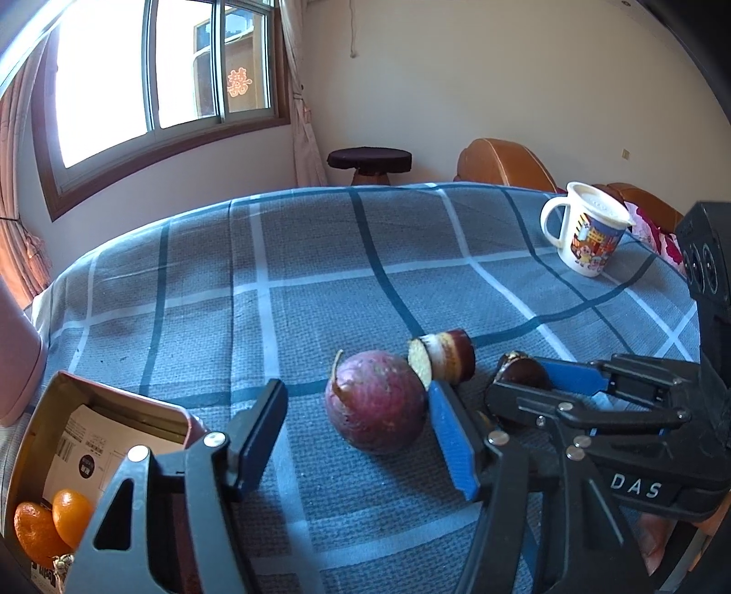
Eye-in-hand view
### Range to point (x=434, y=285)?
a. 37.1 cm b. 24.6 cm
b.

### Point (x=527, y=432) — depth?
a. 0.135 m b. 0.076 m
a.

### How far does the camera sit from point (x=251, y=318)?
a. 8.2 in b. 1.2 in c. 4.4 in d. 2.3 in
a.

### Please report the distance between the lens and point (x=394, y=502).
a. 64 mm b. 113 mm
b.

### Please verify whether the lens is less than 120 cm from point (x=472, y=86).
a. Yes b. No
b.

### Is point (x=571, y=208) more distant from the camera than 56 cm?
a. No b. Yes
a.

